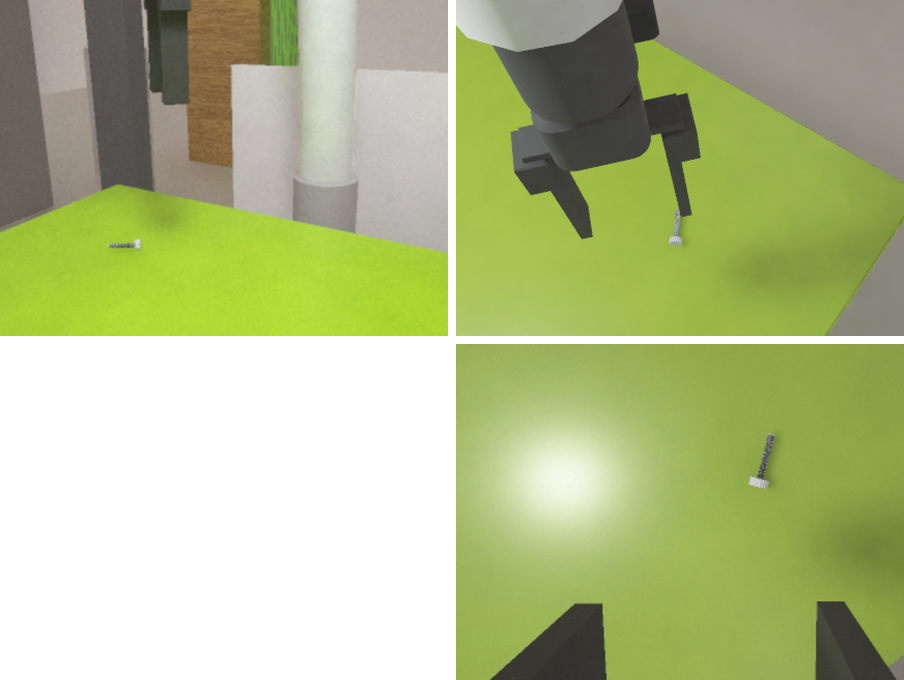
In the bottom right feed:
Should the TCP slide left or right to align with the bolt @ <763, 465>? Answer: Right
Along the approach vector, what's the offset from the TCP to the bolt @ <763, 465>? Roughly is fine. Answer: Roughly 16 cm
